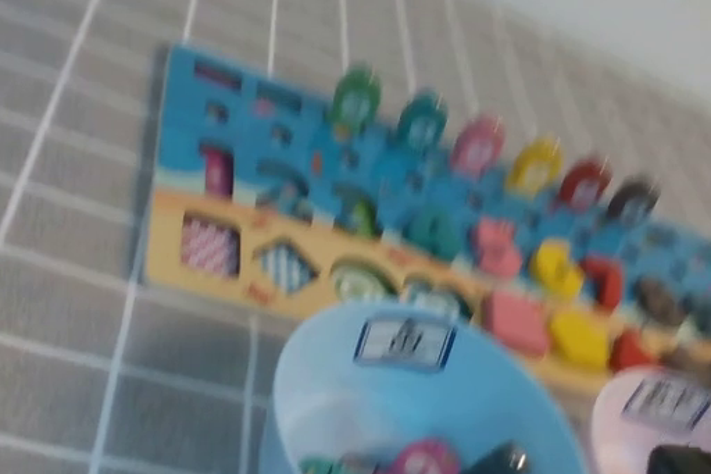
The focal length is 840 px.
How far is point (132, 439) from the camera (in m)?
0.274
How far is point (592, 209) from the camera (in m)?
0.529
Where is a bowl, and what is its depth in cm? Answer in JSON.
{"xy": [354, 395], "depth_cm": 32.6}
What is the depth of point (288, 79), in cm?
46.9
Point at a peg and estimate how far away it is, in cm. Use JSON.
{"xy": [478, 145], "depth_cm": 47.4}
